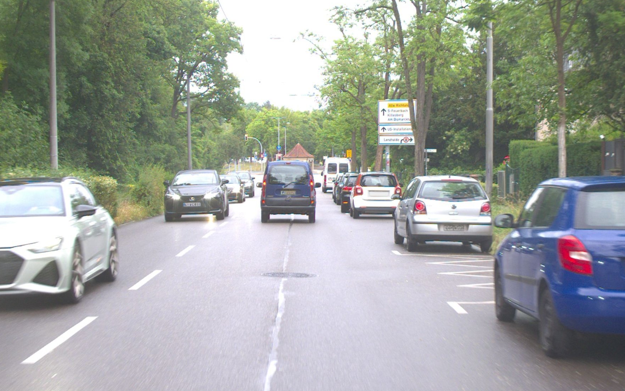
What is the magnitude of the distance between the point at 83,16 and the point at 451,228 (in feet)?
132

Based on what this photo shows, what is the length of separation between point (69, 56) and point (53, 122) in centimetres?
338

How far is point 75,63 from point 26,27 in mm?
3121

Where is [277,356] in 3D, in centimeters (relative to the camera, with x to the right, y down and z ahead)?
(-29, 131, 992)

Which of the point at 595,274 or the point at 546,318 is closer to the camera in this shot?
the point at 595,274

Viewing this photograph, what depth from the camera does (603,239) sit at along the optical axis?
953 centimetres

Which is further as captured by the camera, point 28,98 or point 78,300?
point 28,98

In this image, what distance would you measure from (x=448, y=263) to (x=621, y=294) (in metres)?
10.8

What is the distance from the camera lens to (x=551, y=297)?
33.7 feet

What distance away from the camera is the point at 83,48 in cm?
5825

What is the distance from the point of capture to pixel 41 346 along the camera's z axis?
414 inches

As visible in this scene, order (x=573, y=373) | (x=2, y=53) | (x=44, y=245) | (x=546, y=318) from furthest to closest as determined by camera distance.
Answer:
1. (x=2, y=53)
2. (x=44, y=245)
3. (x=546, y=318)
4. (x=573, y=373)

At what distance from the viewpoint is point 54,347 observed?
10428mm

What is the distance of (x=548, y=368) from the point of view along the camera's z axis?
31.2 ft

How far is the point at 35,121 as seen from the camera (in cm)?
5227

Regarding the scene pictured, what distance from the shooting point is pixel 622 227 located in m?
9.55

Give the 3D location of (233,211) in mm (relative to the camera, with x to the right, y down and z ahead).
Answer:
(-2523, 493, 38839)

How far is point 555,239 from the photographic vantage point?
33.2 ft

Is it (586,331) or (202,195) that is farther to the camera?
(202,195)

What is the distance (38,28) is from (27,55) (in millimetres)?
1393

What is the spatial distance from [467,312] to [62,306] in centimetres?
447

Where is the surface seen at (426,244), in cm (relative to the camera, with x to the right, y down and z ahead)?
(215, 91, 2297)

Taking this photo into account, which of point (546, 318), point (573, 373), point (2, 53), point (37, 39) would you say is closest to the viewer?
point (573, 373)
